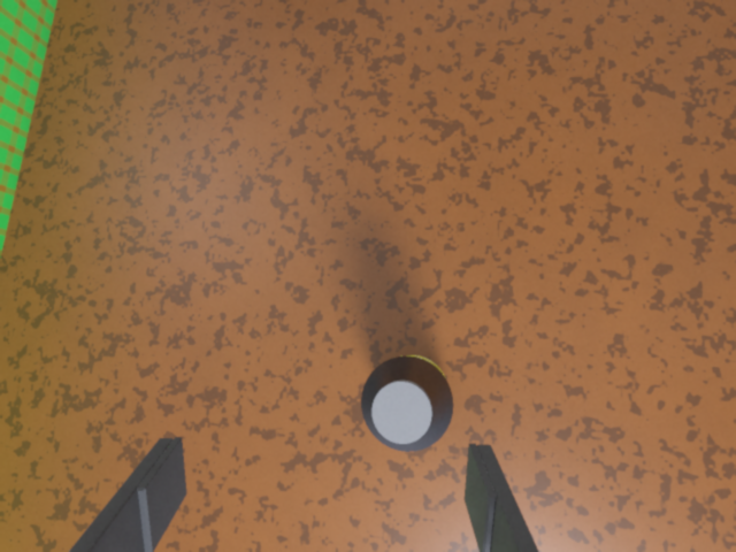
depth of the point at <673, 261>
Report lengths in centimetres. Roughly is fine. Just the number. 34
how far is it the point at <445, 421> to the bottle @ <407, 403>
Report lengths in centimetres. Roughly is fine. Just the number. 4
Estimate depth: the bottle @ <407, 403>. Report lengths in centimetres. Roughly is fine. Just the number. 21
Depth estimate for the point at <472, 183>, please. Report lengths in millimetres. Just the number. 371
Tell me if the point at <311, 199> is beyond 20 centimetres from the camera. Yep.
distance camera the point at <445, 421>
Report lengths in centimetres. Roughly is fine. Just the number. 24
